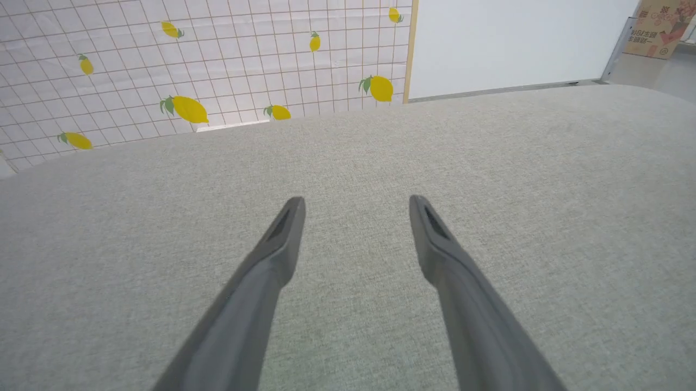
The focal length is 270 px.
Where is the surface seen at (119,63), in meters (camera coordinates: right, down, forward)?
(-0.586, -0.316, 0.657)

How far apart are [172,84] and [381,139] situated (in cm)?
71.3

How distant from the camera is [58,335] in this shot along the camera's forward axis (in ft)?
0.460

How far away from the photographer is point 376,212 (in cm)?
20.1

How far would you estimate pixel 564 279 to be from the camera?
15.8 centimetres

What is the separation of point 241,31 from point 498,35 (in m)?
0.966

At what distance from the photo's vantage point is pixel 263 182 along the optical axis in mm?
235

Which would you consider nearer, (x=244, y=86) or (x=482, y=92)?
(x=244, y=86)

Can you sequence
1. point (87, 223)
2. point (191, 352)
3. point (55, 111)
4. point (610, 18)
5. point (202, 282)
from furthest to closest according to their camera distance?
1. point (610, 18)
2. point (55, 111)
3. point (87, 223)
4. point (202, 282)
5. point (191, 352)

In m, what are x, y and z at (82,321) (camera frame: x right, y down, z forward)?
(-0.155, 0.080, 0.146)

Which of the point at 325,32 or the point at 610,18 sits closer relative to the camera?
the point at 325,32

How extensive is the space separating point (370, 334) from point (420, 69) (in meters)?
1.095

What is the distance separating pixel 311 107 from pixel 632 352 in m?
0.852

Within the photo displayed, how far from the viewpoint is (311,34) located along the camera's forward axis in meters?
0.732

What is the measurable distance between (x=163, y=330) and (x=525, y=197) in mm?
264

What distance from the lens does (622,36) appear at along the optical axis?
1173mm

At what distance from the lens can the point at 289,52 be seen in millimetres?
747

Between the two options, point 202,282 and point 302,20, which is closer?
point 202,282

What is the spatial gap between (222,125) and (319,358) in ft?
2.733

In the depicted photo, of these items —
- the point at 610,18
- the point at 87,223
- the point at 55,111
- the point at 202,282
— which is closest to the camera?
the point at 202,282

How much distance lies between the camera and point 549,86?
4.128ft

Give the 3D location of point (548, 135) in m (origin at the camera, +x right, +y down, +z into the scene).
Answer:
(0.224, -0.056, 0.289)

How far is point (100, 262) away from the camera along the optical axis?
0.580ft
